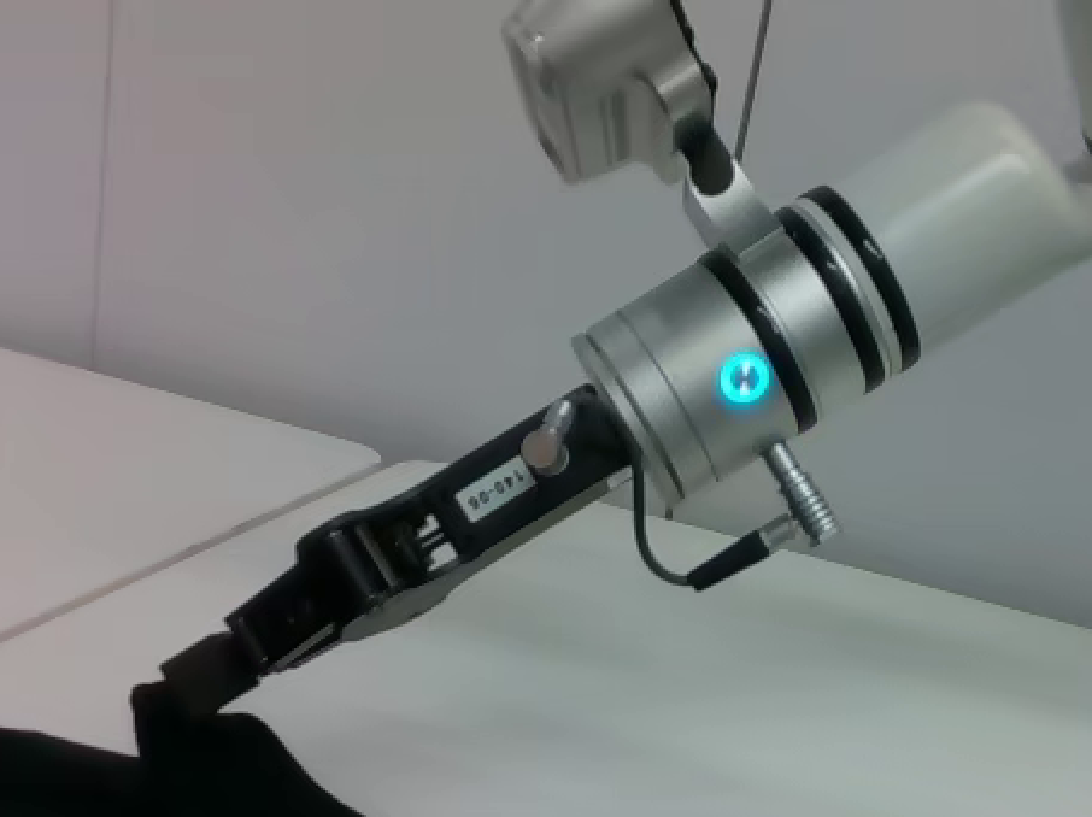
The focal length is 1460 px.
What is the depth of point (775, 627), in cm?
73.3
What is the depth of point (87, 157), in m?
0.91
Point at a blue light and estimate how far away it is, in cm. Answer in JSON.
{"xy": [748, 372], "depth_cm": 40.3}
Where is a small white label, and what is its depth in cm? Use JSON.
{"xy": [512, 480], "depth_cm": 41.7}
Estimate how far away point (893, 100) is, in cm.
80.2
